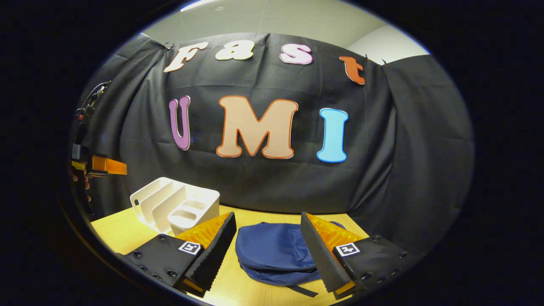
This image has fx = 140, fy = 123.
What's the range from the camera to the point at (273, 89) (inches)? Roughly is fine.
Approximately 21 inches
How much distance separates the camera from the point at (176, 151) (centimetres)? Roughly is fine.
Approximately 57 centimetres
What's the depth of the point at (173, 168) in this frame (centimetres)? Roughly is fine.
Approximately 59 centimetres
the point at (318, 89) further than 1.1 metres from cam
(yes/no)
No
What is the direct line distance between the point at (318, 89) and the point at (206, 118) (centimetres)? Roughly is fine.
Approximately 57 centimetres
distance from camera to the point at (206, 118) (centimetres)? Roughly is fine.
Approximately 55 centimetres
